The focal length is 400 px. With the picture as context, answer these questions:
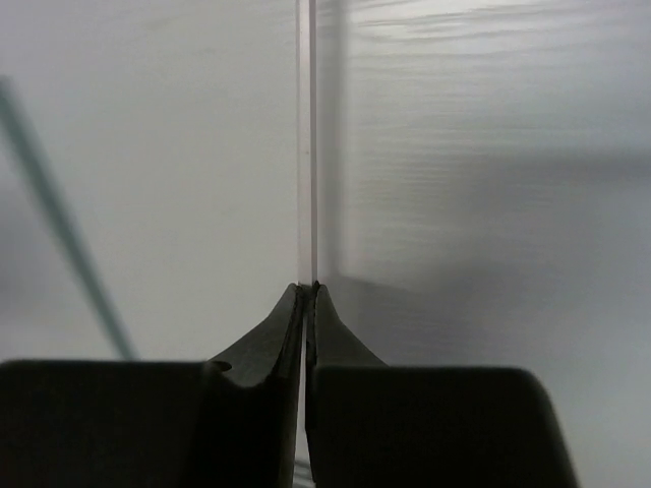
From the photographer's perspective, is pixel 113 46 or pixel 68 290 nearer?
pixel 113 46

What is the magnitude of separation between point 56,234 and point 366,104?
19.8cm

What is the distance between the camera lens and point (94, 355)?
0.255 metres

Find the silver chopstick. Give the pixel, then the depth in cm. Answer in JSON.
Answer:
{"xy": [306, 153], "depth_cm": 15.5}

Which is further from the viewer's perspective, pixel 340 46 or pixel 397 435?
pixel 340 46

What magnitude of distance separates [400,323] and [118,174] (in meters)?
0.156

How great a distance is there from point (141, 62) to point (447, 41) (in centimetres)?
13.0

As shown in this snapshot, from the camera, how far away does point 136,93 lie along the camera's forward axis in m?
0.180

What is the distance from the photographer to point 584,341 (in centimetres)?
14.2

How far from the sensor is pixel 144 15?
6.58 inches

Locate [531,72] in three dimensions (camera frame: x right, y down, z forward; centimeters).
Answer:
(6.5, -5.6, 12.4)

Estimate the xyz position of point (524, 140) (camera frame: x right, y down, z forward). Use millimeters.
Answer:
(65, -36, 130)

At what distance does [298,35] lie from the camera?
0.146 meters

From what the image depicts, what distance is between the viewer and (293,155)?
162mm

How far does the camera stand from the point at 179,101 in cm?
17.4

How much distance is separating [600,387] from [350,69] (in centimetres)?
14.8

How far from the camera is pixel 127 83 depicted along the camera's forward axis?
181 mm
